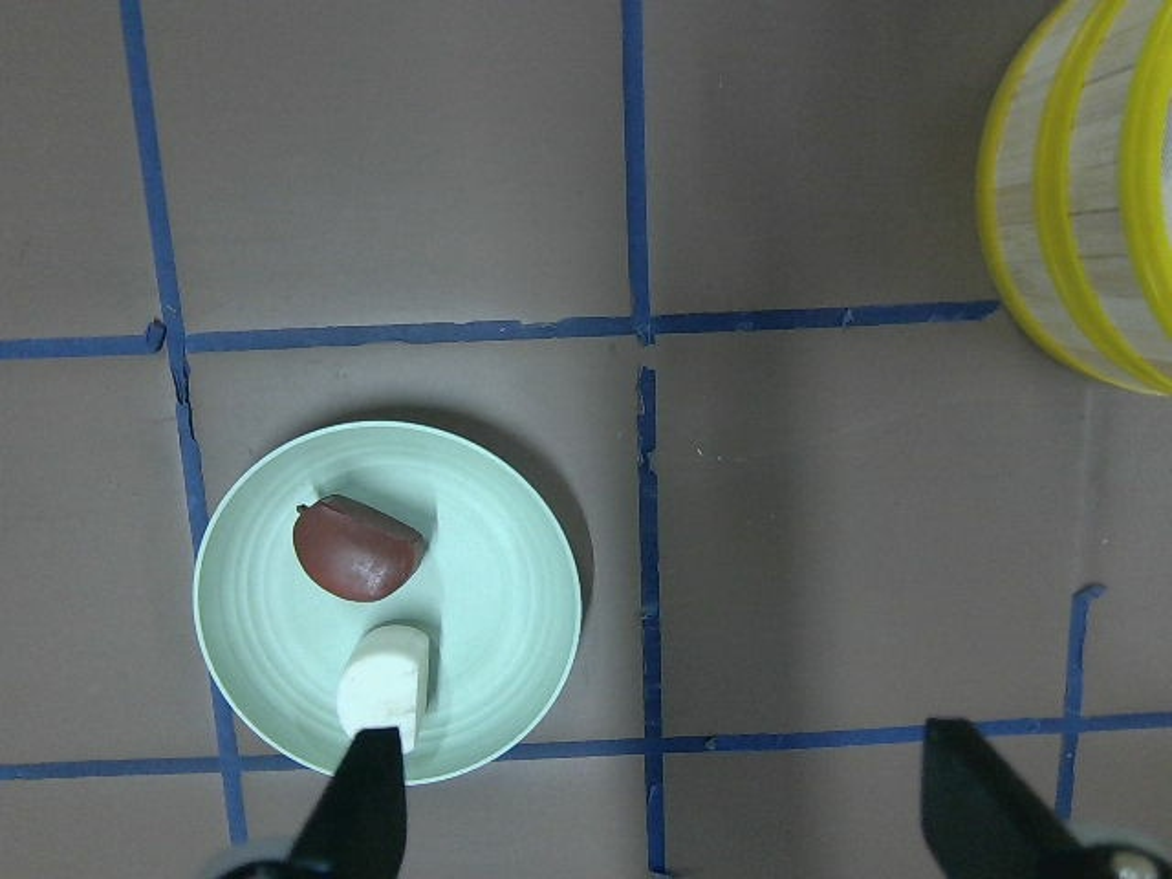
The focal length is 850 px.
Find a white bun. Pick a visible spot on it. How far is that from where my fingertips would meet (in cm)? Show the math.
Where the fingertips would meet: pixel (656, 747), depth ≈ 16.0 cm
White bun: pixel (385, 682), depth ≈ 43.3 cm
Forward = object depth − fingertip depth = 43.3 − 16.0 = 27.3 cm
Right of the fingertips ≈ -11.7 cm
Down from the fingertips ≈ 6.5 cm
Distance = √(forward² + right² + down²) = √(27.3² + (-11.7)² + 6.5²) = 30.4 cm
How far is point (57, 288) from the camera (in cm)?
43.3
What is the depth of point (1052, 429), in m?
0.455
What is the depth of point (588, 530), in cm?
46.3
